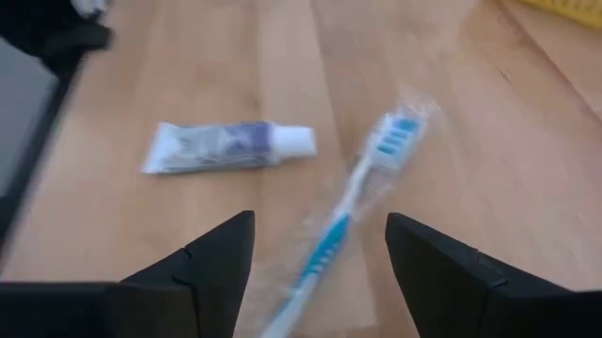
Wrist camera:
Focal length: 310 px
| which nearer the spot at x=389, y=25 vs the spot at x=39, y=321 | The spot at x=39, y=321. |
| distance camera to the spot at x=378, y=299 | 133 millimeters. |
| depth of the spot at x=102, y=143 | 204 millimeters. |
